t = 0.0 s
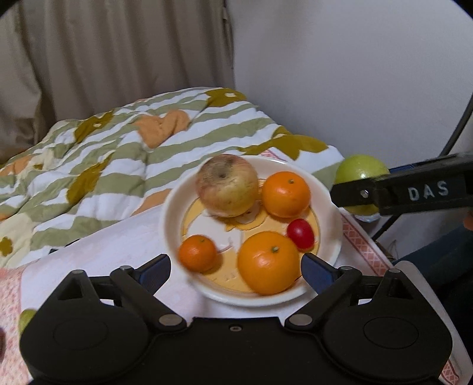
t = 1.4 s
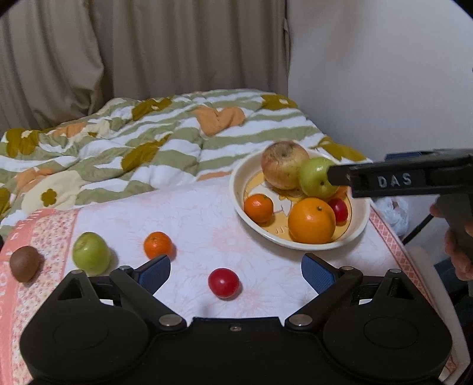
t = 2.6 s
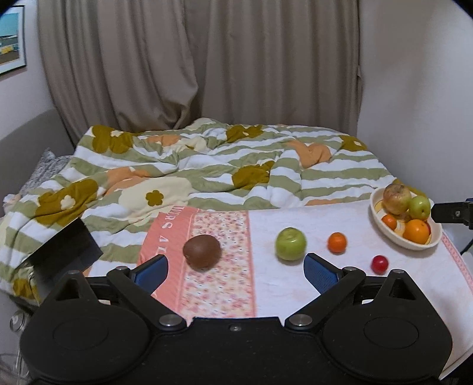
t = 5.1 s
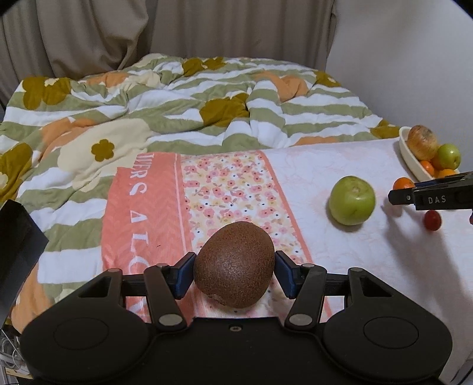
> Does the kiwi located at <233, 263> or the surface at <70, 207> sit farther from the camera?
The surface at <70, 207>.
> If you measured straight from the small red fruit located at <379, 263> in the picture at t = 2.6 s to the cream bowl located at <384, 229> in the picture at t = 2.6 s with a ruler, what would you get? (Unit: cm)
8.1 cm.
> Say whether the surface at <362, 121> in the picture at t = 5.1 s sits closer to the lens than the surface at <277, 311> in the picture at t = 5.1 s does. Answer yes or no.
No.
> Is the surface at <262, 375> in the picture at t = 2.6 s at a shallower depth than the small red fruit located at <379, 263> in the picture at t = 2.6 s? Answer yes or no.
Yes.
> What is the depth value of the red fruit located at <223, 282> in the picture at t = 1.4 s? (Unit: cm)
21.1 cm.
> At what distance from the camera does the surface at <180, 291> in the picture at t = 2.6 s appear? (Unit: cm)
31.3 cm.
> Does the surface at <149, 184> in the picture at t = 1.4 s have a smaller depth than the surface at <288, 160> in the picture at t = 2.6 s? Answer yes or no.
Yes.
